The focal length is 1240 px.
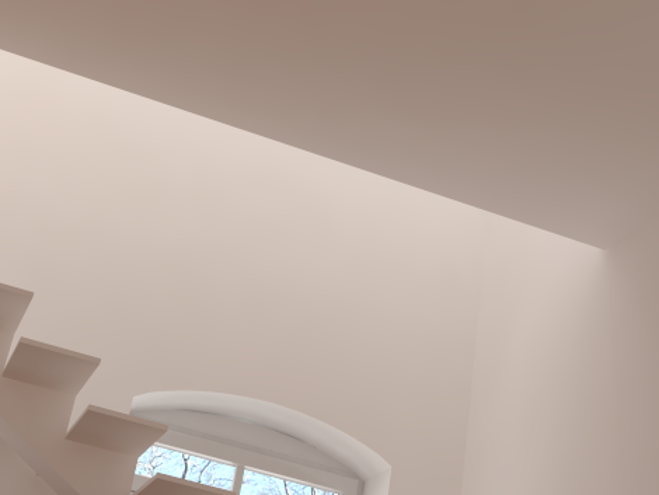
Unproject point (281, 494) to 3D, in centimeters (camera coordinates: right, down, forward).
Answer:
(-31, 157, 806)

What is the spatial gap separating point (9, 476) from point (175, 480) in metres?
1.22

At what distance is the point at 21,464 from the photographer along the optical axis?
544cm

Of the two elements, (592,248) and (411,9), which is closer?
(411,9)

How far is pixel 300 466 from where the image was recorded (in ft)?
20.6

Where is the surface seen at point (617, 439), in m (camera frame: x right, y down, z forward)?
(1.13, 0.75, 4.97)

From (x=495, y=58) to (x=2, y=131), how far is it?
2.71m

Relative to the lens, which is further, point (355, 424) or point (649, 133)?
point (355, 424)

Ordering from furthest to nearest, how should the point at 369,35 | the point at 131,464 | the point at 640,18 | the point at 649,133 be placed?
1. the point at 131,464
2. the point at 649,133
3. the point at 369,35
4. the point at 640,18

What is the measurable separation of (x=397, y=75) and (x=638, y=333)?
4.86ft

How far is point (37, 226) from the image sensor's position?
5.86 metres

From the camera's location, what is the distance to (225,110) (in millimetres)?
4921

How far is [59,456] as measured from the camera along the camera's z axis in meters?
4.84

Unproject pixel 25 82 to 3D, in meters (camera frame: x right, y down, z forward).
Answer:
(-1.51, -0.82, 6.11)

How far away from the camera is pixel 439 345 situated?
6433 mm

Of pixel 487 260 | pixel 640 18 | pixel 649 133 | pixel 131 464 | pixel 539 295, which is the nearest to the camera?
pixel 640 18

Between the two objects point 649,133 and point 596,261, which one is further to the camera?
point 596,261

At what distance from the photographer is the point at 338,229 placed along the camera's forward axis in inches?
255

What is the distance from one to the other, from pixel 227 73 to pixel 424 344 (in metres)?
2.25

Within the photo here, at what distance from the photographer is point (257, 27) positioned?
439 cm

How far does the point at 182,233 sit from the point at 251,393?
855mm

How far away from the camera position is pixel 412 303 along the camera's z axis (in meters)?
6.47

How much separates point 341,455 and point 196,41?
258cm
